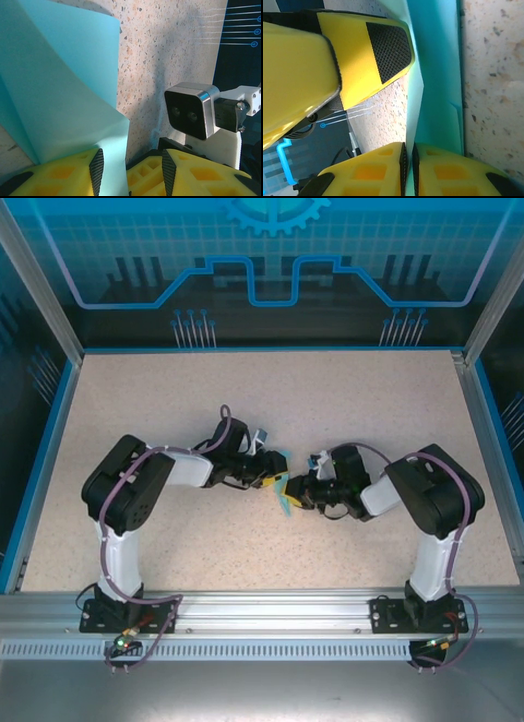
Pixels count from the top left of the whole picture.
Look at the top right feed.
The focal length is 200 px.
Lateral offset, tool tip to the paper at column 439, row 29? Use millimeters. Right by 11 millimeters.
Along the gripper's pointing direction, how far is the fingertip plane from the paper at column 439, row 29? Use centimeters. Approximately 0.6 centimeters.
